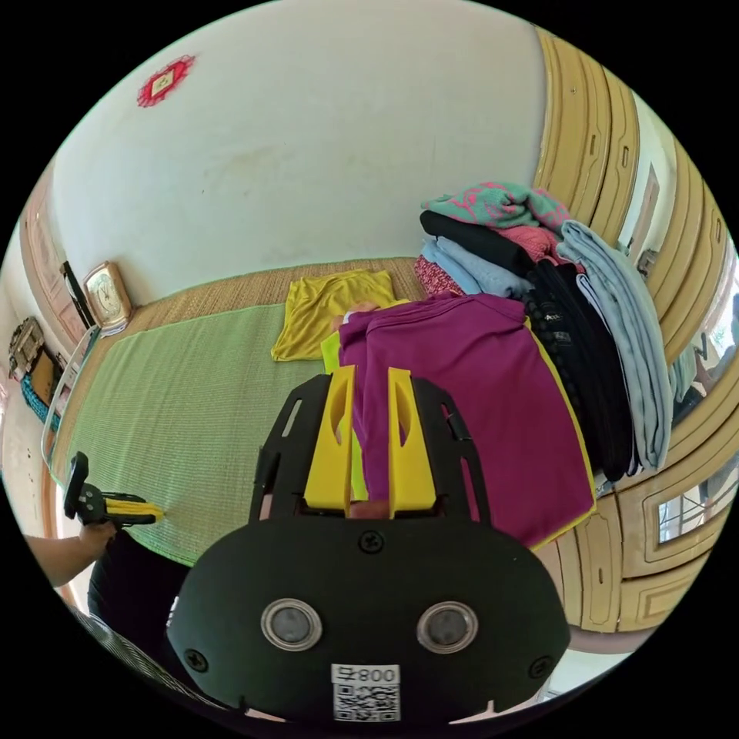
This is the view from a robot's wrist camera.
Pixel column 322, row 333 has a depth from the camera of 0.54 m.
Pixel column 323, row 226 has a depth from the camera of 0.67 m.
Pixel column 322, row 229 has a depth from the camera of 0.68 m.
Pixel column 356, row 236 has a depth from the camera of 0.72 m.
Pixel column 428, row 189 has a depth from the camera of 0.59 m.
